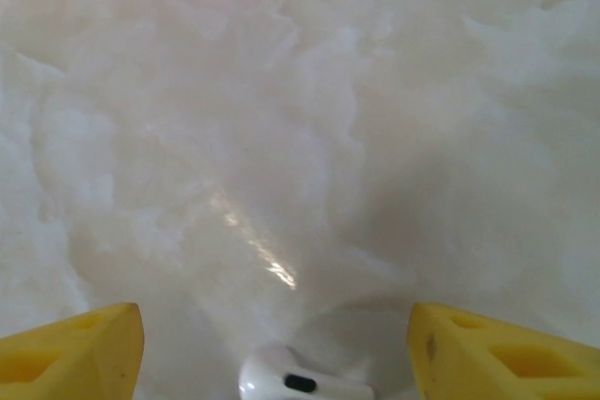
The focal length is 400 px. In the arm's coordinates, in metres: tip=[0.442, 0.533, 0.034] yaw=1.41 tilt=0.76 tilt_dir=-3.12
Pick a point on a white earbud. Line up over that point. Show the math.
White earbud: pixel (304, 391)
Where the gripper would land: (285, 318)
Error right in the image ≈ 0.006 m
Error up in the image ≈ -0.015 m
Image right, in the arm's axes = (cos(yaw), sin(yaw)) = (cos(1.41), sin(1.41)) = (0.160, 0.987)
Image up, in the arm's axes = (-sin(yaw), cos(yaw)) = (-0.987, 0.160)
Move = error right * image right + error up * image up = 0.006 * (0.160, 0.987) + (-0.015) * (-0.987, 0.160) = (0.016, 0.004) m
New position = tip + move = (0.442, 0.533) + (0.016, 0.004) = (0.458, 0.537) m
Length of the move = sqrt(0.016^2 + 0.004^2) = 0.016 m
Lined up already (within 0.02 m)? 0.016 < 0.02, so yes
